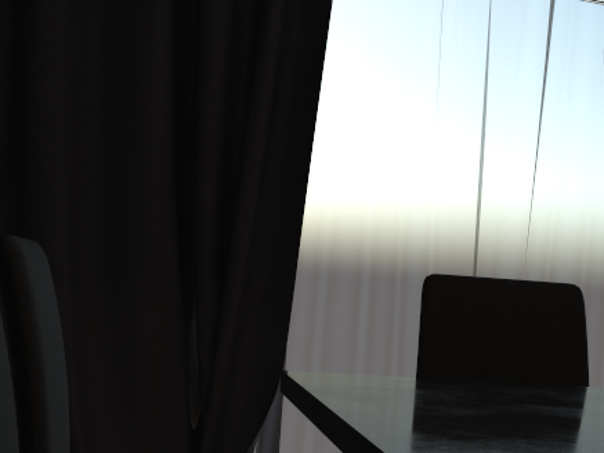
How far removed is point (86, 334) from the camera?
3.88 m

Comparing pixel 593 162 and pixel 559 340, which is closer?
pixel 559 340

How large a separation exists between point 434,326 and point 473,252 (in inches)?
68.4

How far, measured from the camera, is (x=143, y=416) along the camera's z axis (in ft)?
12.8

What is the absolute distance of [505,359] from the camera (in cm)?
260

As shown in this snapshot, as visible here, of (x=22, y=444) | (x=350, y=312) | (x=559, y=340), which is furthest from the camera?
(x=350, y=312)

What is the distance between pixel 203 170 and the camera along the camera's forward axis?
3.93 meters

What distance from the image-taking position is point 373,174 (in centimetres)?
425

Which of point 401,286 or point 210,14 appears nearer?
point 210,14

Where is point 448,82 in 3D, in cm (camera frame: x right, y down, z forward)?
(52, -51, 430)

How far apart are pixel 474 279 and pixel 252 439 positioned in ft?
5.02

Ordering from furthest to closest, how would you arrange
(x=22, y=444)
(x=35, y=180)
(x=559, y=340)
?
(x=35, y=180) → (x=559, y=340) → (x=22, y=444)

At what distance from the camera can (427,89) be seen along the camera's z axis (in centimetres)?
426

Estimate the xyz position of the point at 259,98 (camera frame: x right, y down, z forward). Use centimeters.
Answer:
(-13, -41, 394)

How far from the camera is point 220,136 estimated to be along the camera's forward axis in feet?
13.0

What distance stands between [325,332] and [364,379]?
80.2 inches

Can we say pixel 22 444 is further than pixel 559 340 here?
No

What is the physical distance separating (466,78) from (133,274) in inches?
54.6

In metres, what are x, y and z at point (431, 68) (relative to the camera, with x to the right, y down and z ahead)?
(0.46, -0.55, 4.25)

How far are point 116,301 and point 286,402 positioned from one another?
0.70 metres

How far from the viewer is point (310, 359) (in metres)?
4.15

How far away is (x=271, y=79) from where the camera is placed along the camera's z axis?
396 cm

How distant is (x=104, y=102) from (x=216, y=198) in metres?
0.46
